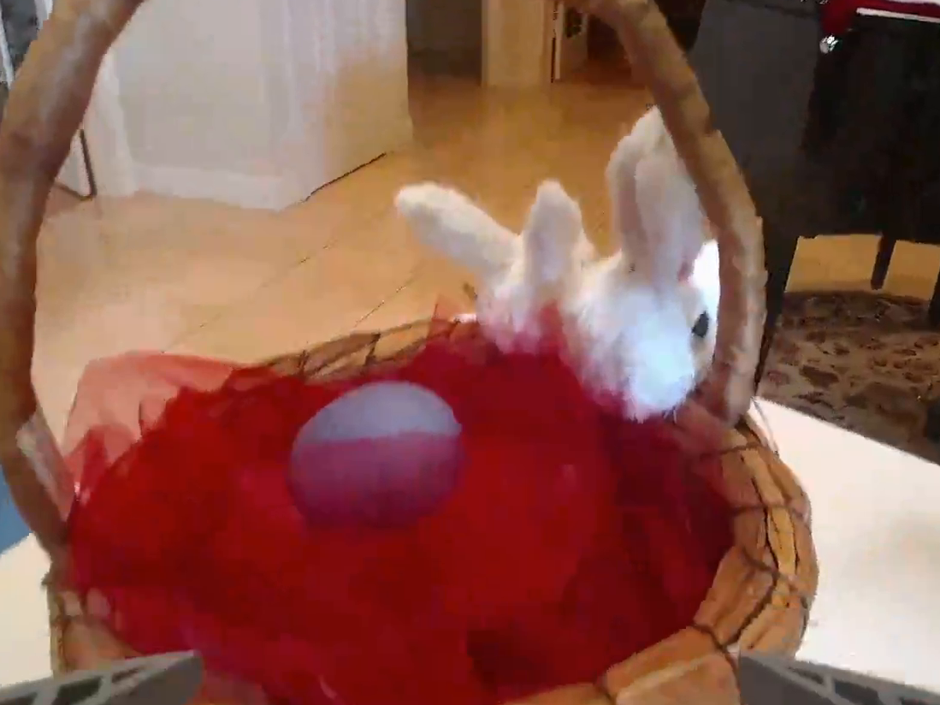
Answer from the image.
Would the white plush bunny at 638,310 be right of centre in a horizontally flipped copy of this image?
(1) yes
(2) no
2

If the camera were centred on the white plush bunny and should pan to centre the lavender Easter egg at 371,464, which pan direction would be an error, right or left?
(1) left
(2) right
2

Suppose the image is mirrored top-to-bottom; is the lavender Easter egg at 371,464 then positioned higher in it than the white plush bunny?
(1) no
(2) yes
2

